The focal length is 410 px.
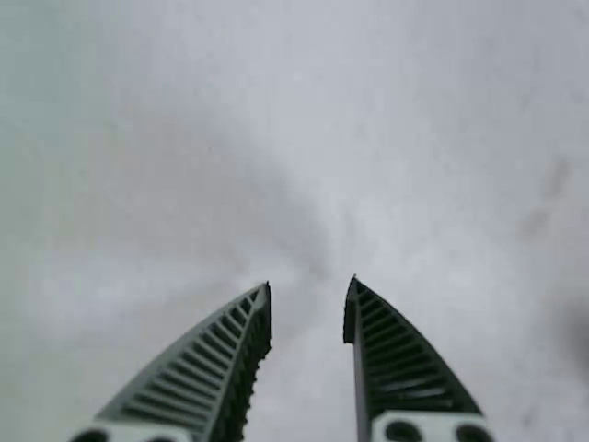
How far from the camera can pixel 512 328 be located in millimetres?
143

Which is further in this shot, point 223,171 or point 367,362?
point 223,171

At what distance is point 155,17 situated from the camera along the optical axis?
124mm

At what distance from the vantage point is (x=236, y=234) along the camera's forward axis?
13.5 cm

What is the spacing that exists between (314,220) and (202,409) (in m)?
0.071

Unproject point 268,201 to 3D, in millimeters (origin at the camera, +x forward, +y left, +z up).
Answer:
(134, 9, 7)

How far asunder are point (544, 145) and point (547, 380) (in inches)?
3.23

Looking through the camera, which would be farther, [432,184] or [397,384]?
[432,184]

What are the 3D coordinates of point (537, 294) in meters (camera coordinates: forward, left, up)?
(0.141, -0.082, -0.024)

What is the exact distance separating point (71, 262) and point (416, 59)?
0.126m

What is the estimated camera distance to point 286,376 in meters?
0.143

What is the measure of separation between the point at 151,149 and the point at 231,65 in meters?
0.036

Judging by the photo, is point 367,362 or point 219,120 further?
point 219,120

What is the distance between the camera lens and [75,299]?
136 millimetres

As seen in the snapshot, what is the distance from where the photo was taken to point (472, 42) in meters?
0.128

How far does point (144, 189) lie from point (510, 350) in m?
0.134

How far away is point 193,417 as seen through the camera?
0.252 feet

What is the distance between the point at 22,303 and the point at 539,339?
0.174m

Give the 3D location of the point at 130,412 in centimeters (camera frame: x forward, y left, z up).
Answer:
(7.7, 3.0, -3.5)

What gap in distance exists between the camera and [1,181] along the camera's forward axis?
13.0 cm

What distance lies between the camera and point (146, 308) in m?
0.138
